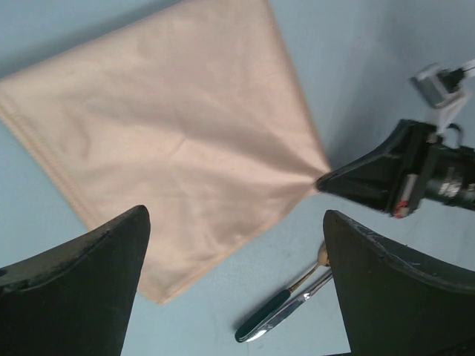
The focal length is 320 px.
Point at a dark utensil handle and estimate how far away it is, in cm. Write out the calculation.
Location: (274, 303)
Opposite edges: (236, 339), (287, 290)
Apparent size = sqrt((287 - 236)**2 + (339 - 290)**2) = 71 px
Actual size ~ 8.4 cm
Distance = focal length * actual size / apparent size = 320 * 8.4 / 71 = 37.9 cm
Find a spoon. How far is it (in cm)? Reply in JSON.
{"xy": [256, 319], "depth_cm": 38.1}
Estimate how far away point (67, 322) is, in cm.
8.1
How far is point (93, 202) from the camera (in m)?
0.288
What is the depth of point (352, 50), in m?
0.368
